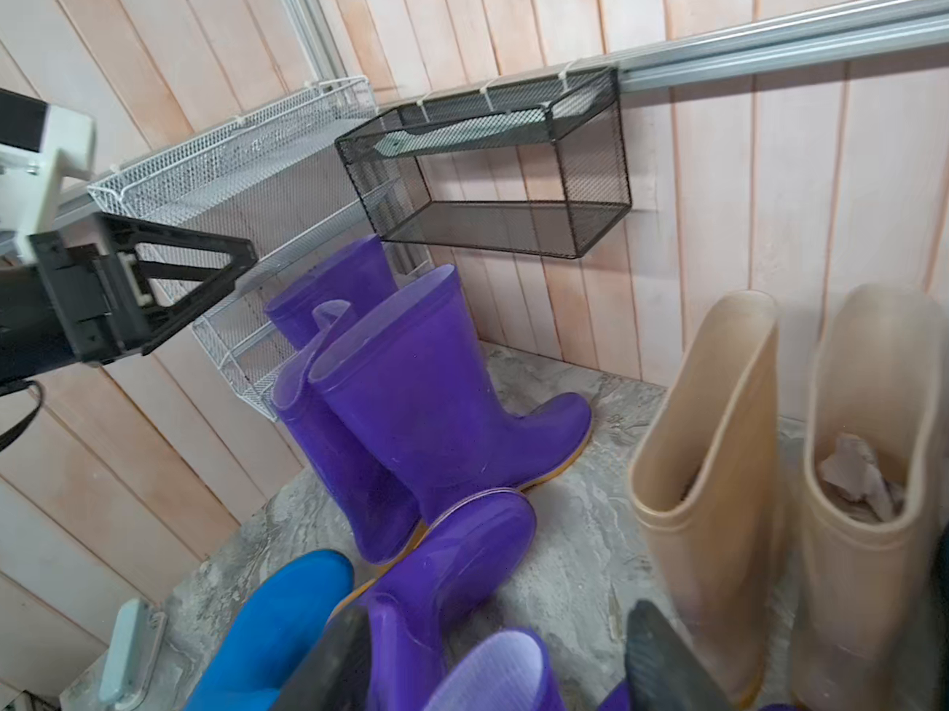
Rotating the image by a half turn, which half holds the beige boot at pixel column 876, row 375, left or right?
left
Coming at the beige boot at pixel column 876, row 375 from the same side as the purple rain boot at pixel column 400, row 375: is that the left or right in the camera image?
left
